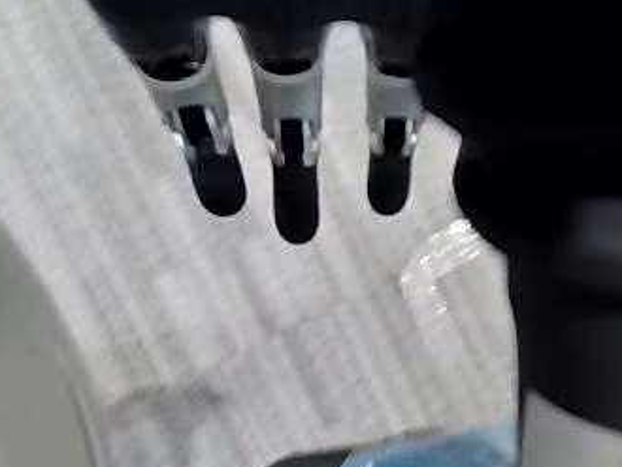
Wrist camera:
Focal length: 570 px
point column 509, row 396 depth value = 27.5 inches
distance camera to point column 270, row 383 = 22.9 inches
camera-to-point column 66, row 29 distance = 24.3 inches
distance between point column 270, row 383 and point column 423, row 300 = 8.8 inches
